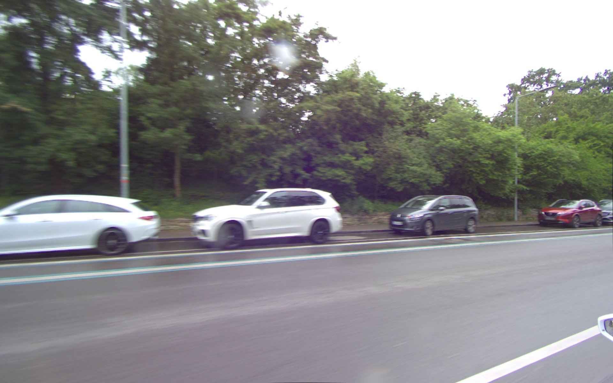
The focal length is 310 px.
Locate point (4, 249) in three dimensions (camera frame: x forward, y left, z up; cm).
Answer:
(687, 664, -117)

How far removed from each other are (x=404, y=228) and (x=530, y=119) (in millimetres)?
26467

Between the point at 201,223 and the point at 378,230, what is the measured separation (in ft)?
26.2

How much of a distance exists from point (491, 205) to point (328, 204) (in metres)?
16.0

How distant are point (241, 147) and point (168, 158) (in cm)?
337

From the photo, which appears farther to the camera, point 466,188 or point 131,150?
point 466,188

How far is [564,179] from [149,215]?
30.8m

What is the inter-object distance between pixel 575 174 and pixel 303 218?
24.0 meters

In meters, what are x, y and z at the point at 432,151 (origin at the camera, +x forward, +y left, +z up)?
(18.32, -7.18, 2.39)

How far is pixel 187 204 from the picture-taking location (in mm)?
13747

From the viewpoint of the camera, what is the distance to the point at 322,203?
10495 mm

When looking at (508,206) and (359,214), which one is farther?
(508,206)

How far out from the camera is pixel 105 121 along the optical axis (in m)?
13.4

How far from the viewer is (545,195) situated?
26715 millimetres

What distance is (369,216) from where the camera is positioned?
654 inches

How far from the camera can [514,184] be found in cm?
2121

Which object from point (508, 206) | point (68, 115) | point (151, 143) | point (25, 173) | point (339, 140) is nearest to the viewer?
point (25, 173)

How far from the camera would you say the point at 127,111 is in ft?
46.0

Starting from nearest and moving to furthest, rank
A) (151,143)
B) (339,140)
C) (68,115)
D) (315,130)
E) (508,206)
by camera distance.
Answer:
(68,115)
(151,143)
(339,140)
(315,130)
(508,206)

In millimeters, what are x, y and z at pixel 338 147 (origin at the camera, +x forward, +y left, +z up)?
(16202, -1553, 2280)

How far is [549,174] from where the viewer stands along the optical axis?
25435 mm

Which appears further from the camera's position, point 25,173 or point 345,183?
point 345,183

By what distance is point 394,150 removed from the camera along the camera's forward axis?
1715 cm
